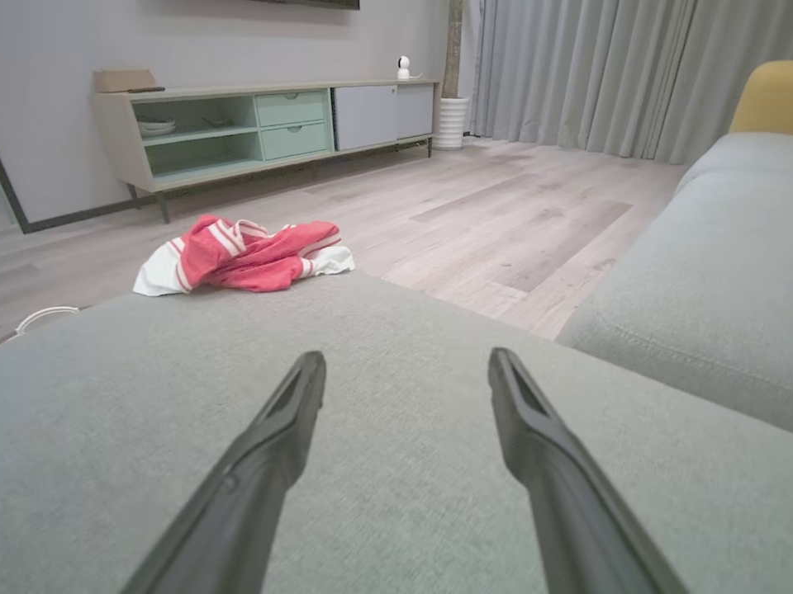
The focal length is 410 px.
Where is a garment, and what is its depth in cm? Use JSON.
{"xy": [225, 254], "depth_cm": 45.0}
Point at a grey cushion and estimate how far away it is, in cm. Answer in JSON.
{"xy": [45, 448], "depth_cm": 27.5}
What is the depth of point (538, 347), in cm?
38.7
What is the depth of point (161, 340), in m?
0.380
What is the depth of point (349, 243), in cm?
158.2
